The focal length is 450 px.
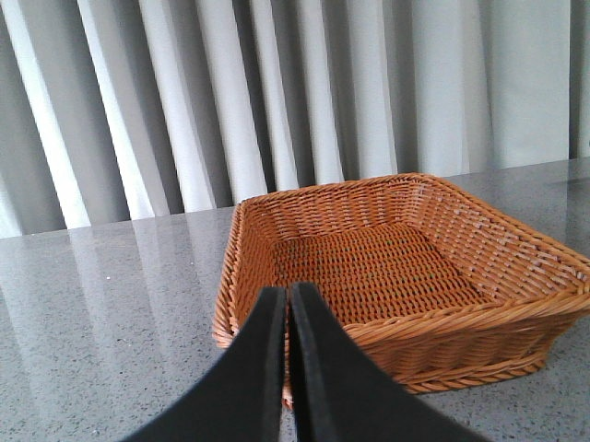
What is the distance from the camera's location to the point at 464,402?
0.273m

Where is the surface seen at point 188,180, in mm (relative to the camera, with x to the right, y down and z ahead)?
(-181, -35, 766)

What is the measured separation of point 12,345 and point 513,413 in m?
0.409

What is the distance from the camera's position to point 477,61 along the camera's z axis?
72.7 centimetres

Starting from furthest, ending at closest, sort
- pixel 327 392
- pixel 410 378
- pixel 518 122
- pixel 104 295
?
pixel 518 122 → pixel 104 295 → pixel 410 378 → pixel 327 392

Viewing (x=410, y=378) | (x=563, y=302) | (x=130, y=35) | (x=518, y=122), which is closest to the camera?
(x=563, y=302)

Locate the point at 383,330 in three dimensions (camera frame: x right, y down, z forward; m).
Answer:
(0.047, 0.069, 0.239)

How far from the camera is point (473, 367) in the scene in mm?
277

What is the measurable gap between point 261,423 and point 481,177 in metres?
0.762

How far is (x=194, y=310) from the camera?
1.405 ft

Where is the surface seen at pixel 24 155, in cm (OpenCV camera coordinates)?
(-45.1, -7.6, 75.9)

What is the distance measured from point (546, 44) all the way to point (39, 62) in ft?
2.554

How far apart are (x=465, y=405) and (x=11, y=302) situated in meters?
0.479

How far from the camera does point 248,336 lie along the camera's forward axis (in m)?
0.087

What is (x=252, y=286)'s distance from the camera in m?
0.356

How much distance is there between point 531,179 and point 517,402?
520 millimetres

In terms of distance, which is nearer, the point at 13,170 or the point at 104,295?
the point at 104,295

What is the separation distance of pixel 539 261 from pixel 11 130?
777 mm

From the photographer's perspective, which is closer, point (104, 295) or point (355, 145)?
point (104, 295)

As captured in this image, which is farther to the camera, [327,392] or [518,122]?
[518,122]

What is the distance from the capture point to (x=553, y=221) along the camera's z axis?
0.535 m

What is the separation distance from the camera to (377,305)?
1.230 feet

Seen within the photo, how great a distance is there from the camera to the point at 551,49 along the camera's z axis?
72.0cm
